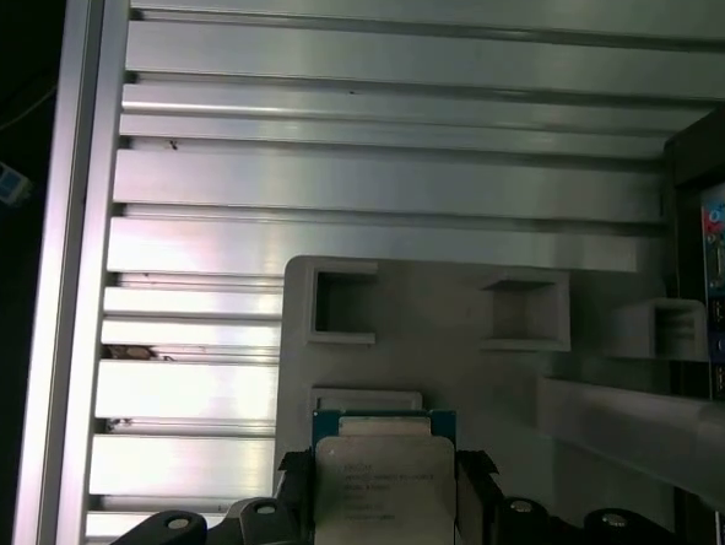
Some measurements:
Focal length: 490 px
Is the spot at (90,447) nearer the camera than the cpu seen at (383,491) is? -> No
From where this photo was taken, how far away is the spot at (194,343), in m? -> 0.265 m
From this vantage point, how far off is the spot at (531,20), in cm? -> 30.0 cm
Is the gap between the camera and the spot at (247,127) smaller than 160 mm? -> No
